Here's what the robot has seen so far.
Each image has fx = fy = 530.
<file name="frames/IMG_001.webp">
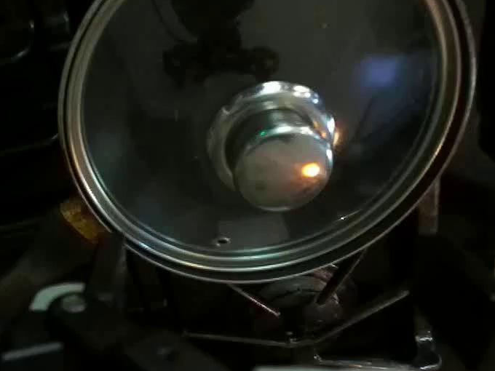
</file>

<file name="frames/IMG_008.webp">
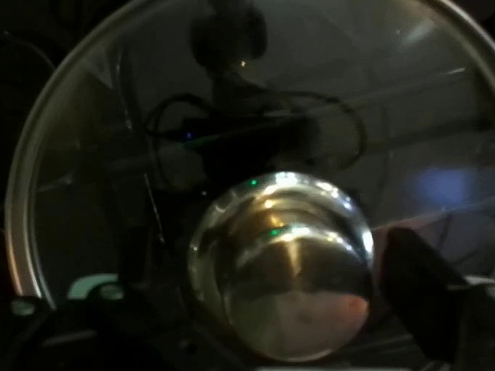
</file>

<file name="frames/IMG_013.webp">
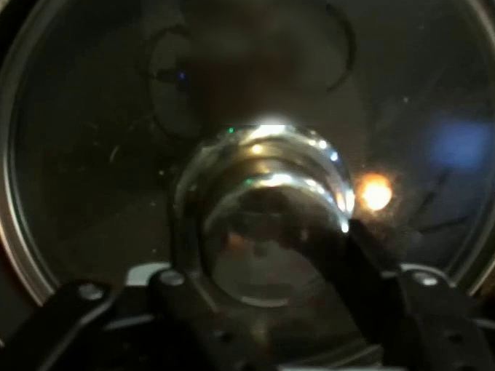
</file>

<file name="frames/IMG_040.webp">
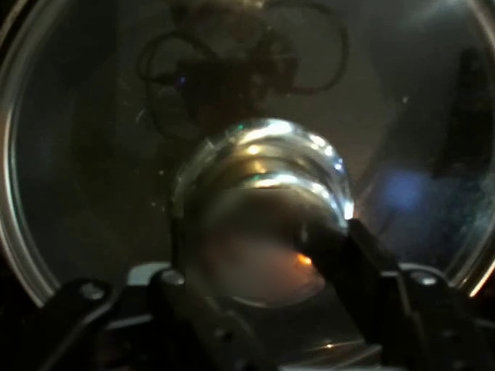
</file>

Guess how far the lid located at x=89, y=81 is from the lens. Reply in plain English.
The lid located at x=89, y=81 has a depth from the camera of 17.6 cm.
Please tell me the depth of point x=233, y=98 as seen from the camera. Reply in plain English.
The camera is separated from point x=233, y=98 by 18.6 cm.
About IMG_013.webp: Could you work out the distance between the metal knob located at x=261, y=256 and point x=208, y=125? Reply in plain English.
The metal knob located at x=261, y=256 and point x=208, y=125 are 4.6 cm apart.
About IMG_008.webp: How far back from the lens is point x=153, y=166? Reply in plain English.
By my estimate, point x=153, y=166 is 20.2 cm from the camera.
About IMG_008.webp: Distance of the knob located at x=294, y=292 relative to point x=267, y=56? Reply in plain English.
As the crow flies, point x=267, y=56 to the knob located at x=294, y=292 is 8.2 cm.
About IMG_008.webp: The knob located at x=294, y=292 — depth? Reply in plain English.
The distance between the camera and the knob located at x=294, y=292 comes out to 15.5 cm.
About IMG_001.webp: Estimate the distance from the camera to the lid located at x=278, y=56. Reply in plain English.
By my estimate, the lid located at x=278, y=56 is 26.1 cm from the camera.
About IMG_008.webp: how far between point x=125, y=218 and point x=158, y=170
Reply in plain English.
Straight-line distance, point x=125, y=218 to point x=158, y=170: 2.4 cm.
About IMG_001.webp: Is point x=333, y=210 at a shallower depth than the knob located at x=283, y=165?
no
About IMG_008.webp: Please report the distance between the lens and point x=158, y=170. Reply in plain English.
From where the picture was taken, point x=158, y=170 is about 20.3 cm away.
